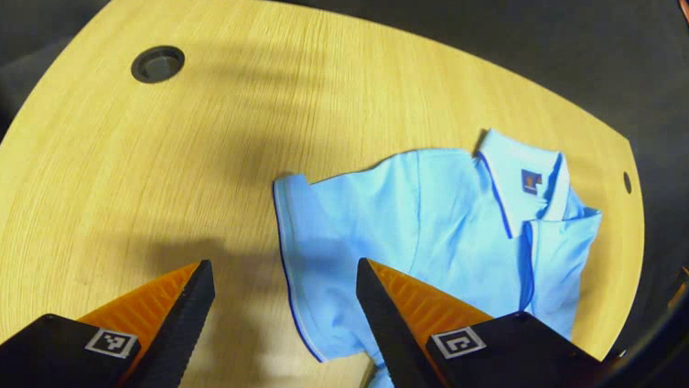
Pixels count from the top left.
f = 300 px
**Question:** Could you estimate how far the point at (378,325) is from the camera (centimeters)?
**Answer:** Roughly 11.9 centimetres.

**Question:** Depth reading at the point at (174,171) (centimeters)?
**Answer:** Roughly 19.8 centimetres.

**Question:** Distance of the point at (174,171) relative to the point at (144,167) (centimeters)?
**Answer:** Roughly 2.7 centimetres.

